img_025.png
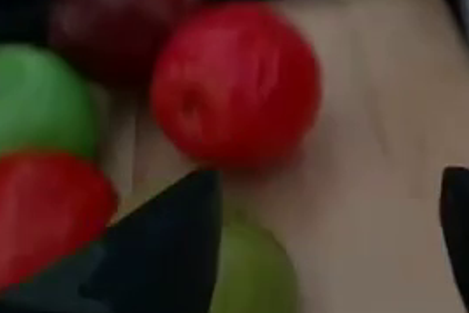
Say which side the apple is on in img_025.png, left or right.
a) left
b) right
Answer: a) left
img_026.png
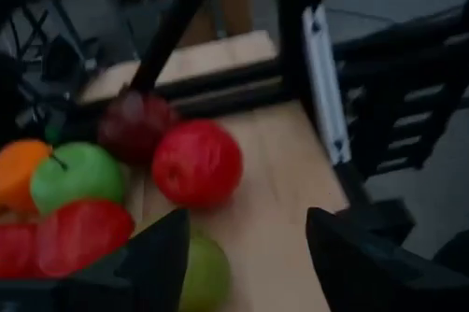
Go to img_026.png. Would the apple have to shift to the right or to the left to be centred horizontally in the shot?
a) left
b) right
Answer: b) right
